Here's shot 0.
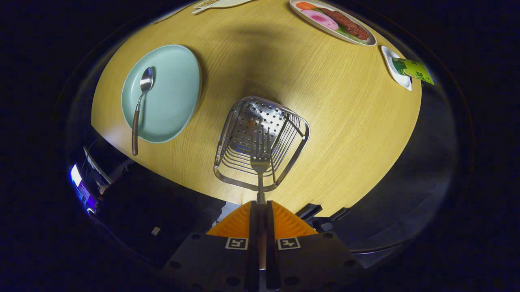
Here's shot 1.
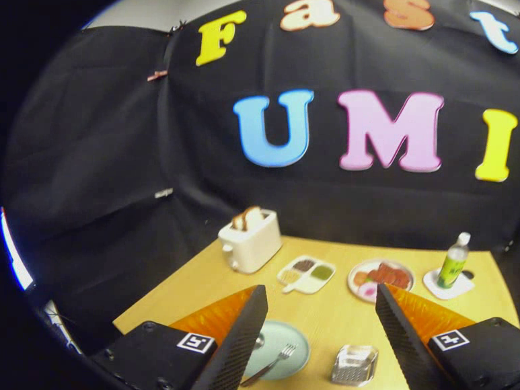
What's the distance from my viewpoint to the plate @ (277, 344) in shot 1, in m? Somewhere near 0.40 m.
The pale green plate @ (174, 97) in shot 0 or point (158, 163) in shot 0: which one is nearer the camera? The pale green plate @ (174, 97) in shot 0 sits closer.
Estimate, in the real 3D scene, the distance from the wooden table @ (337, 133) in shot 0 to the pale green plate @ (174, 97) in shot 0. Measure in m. Roughly 0.30 m.
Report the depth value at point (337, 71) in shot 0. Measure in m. 0.16 m, roughly.
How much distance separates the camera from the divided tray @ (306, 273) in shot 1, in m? It's roughly 0.65 m from the lens.
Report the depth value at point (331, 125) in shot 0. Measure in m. Maybe 0.21 m.
